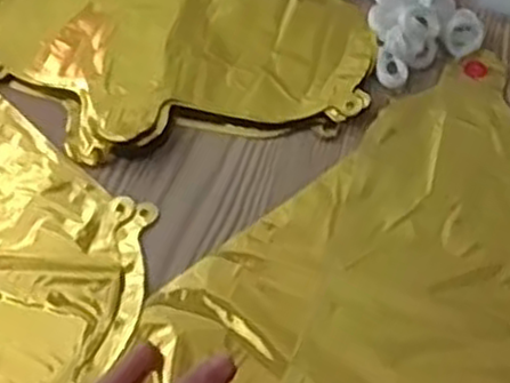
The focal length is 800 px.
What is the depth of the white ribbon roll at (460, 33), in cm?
52.0
